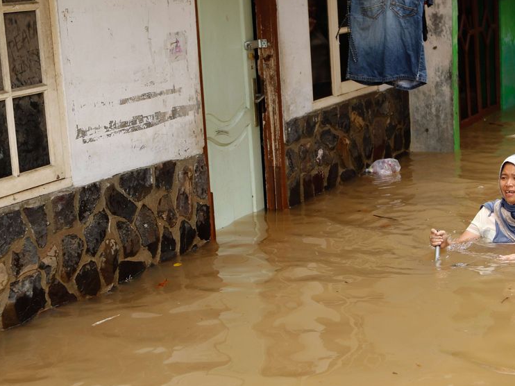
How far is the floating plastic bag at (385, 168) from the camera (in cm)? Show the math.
Edge pixels: (365, 170), (400, 167)
Physical size ≈ 36.7 cm
Apparent size = √((400 - 365)² + (170 - 167)²) = 35 px
Focal length ≈ 960 px
Distance = focal length × physical size / apparent size = 960 × 36.7 / 35 = 1006.6 cm
